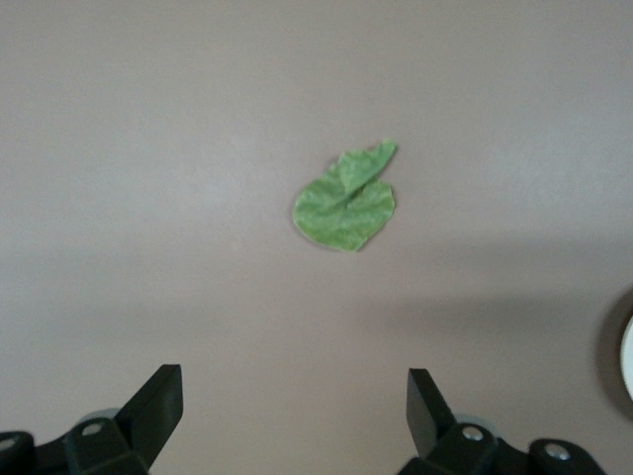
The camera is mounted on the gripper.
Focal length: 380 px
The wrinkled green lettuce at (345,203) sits 30.9 centimetres from the gripper's fingertips.
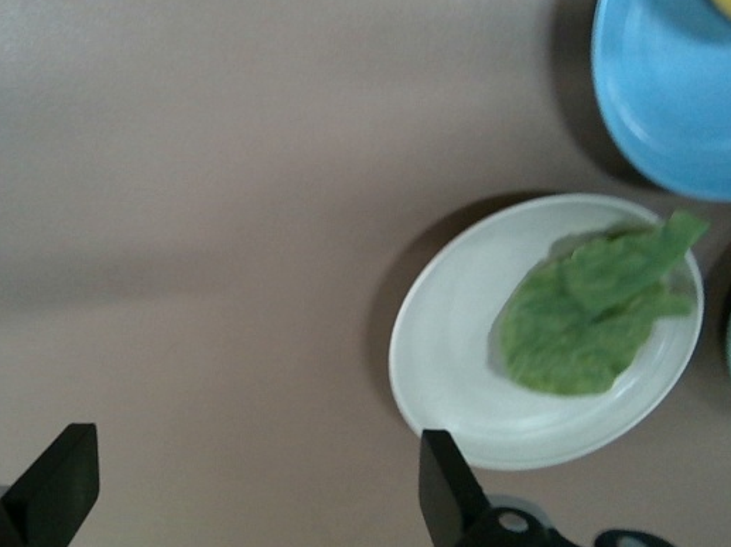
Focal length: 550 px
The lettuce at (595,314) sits 27.3 centimetres from the gripper's fingertips.
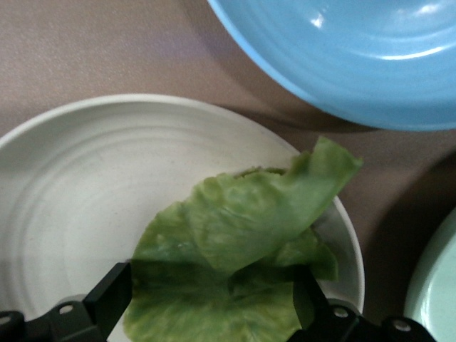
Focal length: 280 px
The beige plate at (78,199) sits 8.6 centimetres from the gripper's fingertips.
